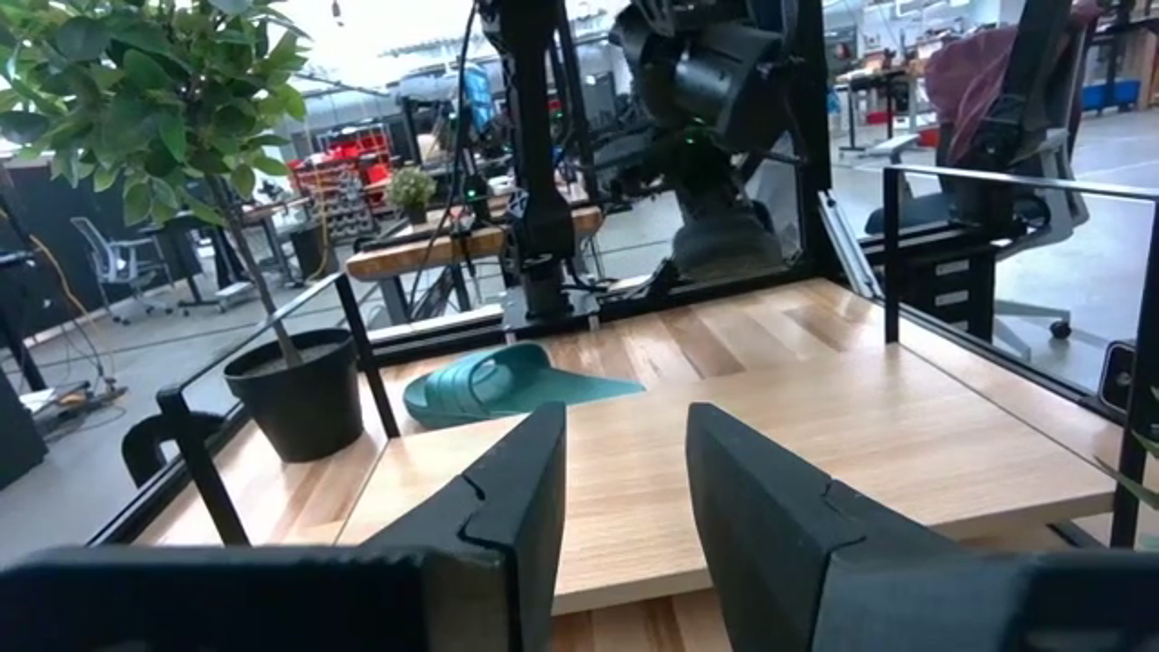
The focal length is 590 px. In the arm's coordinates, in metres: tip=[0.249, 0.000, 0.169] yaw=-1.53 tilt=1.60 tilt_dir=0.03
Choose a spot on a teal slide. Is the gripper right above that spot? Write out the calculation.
Teal slide: at (497, 383)
Spot straight below the gripper: below the image
Gap right in the image ≈ -0.120 m
Gap up in the image ≈ 0.404 m
Image right, in the arm's axes = (cos(yaw), sin(yaw)) = (cos(-1.53), sin(-1.53)) = (0.041, -0.999)
Image up, in the arm's axes = (-sin(yaw), cos(yaw)) = (0.999, 0.041)
Move = gap right × image right + gap up × image up = -0.120 × (0.041, -0.999) + 0.404 × (0.999, 0.041) = (0.399, 0.136) m
New position = tip + move = (0.249, 0.000) + (0.399, 0.136) = (0.648, 0.136) m
Length of the move = √(0.399² + 0.136²) = 0.422 m
Lined up (within 0.02 m)? 0.422 ≥ 0.02, so no
